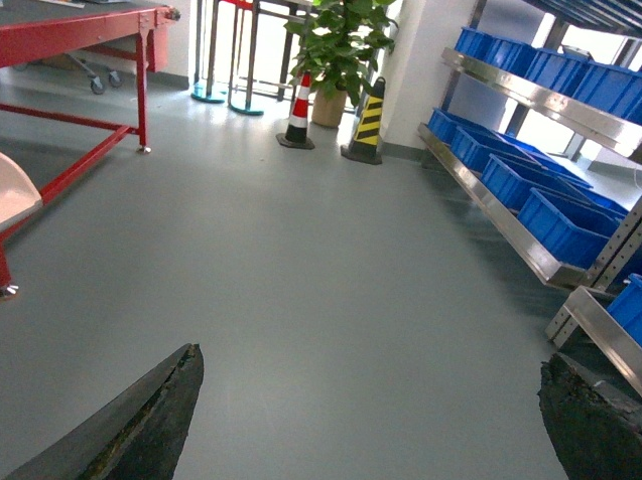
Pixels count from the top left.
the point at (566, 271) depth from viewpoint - 1.67m
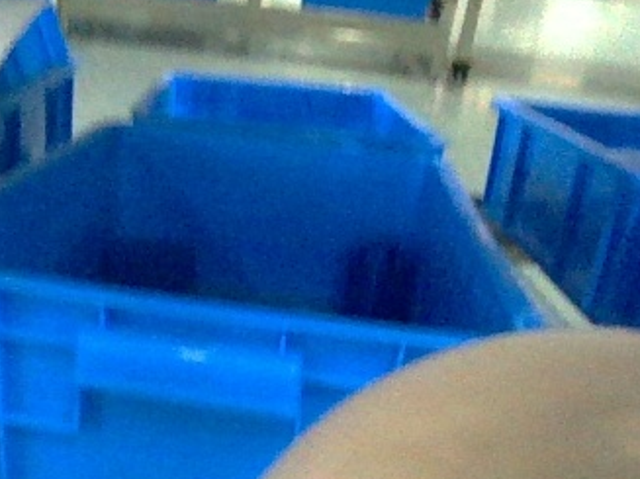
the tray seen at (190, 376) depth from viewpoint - 0.35m
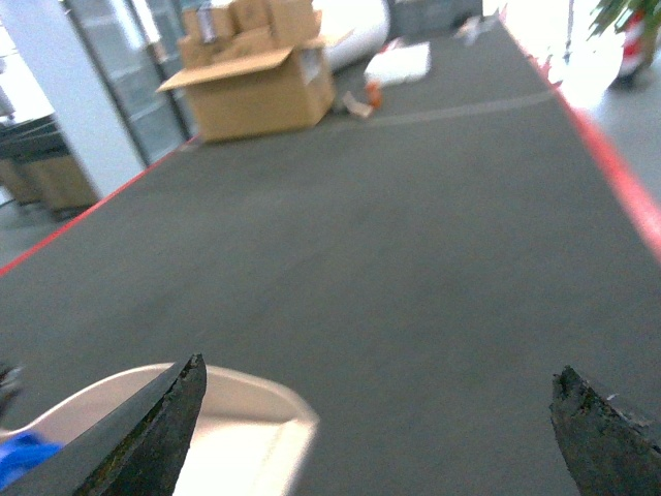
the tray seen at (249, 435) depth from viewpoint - 0.30m
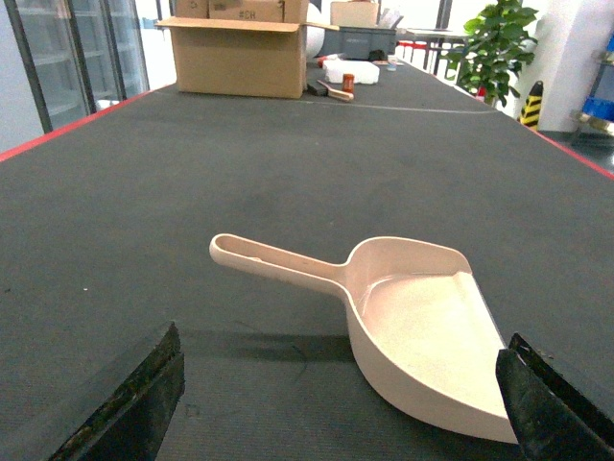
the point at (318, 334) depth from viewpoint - 0.37m
